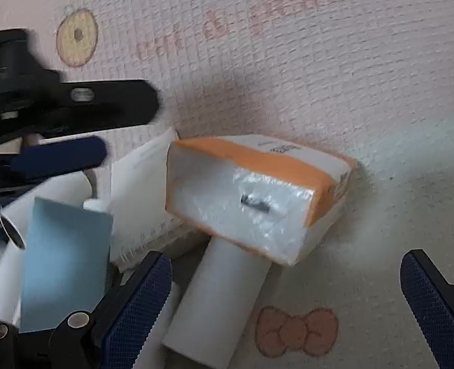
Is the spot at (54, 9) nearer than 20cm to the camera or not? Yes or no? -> No.
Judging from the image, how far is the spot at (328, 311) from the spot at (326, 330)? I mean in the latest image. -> Roughly 1.3cm.
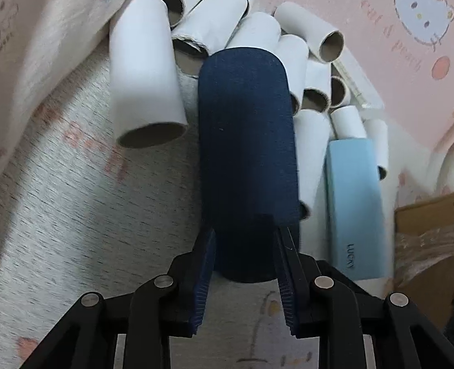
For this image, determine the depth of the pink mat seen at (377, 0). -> Roughly 27.8cm.
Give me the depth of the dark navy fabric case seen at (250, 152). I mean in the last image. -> Roughly 14.0cm.
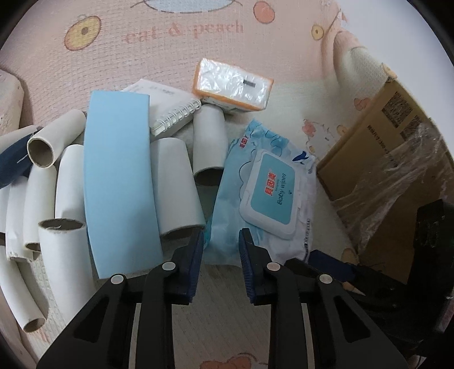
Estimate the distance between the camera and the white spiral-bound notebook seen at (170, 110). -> Roughly 16.9cm.
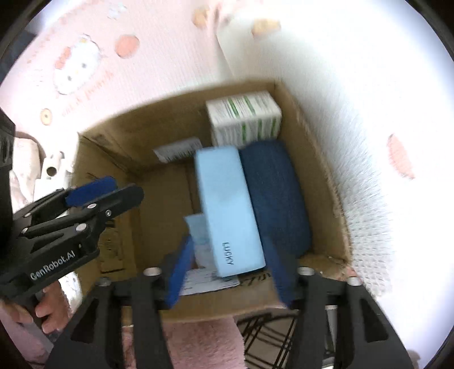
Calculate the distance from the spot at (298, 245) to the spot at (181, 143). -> Roughly 23.6cm.
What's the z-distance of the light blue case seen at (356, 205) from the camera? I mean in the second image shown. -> Roughly 23.7cm.
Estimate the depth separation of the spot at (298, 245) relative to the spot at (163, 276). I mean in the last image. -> Roughly 12.1cm.
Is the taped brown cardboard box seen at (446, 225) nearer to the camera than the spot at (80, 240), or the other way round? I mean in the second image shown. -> The spot at (80, 240).
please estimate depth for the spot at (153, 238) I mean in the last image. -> Roughly 29.0cm.
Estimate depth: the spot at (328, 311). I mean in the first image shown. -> Roughly 18.6cm.
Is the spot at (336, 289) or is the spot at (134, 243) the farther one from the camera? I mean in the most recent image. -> The spot at (134, 243).
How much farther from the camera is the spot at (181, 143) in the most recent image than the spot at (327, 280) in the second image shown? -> 20.3cm.
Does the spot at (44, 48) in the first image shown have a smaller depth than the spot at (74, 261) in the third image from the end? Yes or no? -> No.
